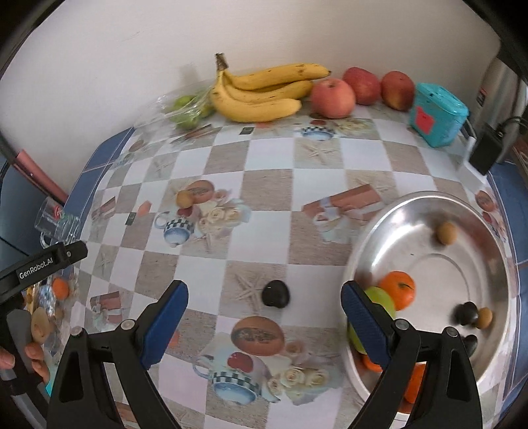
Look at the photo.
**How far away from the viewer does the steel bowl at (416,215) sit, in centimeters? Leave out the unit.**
17.2

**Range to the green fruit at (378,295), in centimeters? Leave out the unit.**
13.1

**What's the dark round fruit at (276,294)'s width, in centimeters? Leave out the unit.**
2.5

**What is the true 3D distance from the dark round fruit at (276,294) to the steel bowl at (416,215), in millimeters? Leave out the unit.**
170

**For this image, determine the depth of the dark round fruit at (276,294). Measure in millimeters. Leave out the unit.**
172

